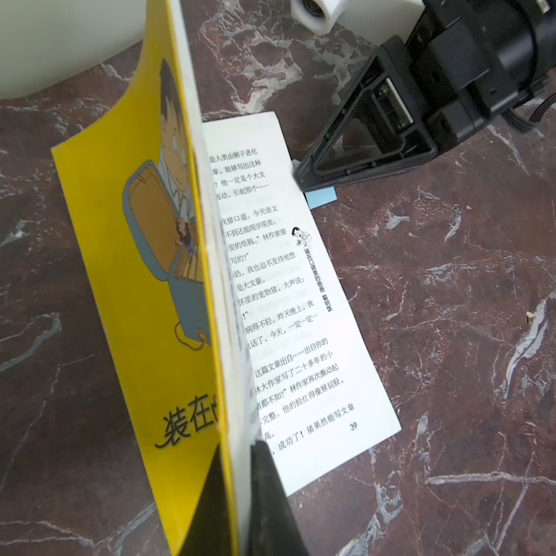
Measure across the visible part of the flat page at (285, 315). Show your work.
True span ≈ 22.7 cm
Endpoints: (207, 122), (344, 462)
Span in pixels = √((344 - 207)² + (462 - 122)²) = 367 px
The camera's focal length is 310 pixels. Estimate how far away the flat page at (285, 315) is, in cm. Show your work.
Distance = focal length × true span / span in pixels = 310 × 22.7 / 367 = 19.2 cm
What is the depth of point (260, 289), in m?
0.20
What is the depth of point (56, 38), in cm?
16.2
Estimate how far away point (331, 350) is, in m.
0.20
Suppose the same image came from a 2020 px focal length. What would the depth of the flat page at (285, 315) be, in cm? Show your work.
Distance = focal length × true span / span in pixels = 2020 × 22.7 / 367 = 124.9 cm
